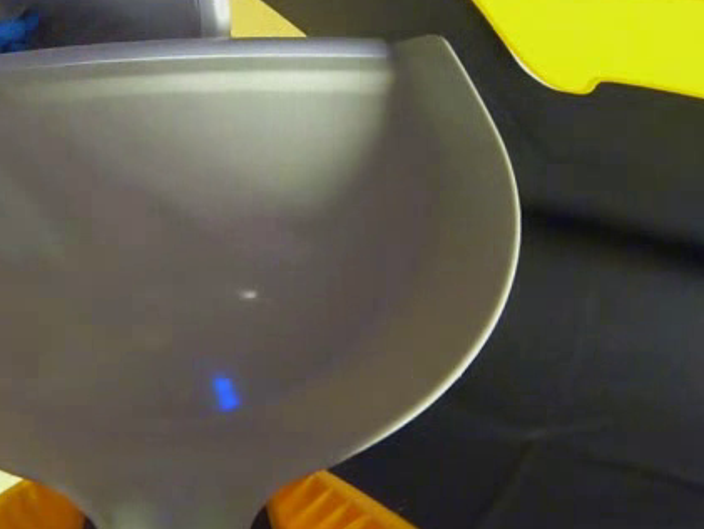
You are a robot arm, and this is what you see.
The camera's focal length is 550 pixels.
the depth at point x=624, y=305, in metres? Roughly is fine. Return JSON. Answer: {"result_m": 0.57}
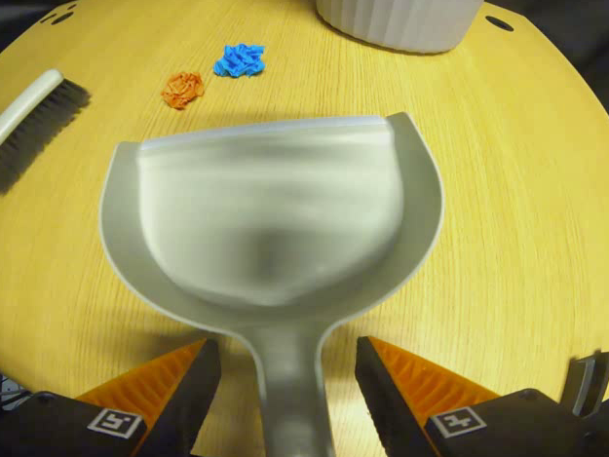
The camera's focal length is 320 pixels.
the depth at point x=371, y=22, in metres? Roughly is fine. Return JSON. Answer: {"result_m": 0.24}
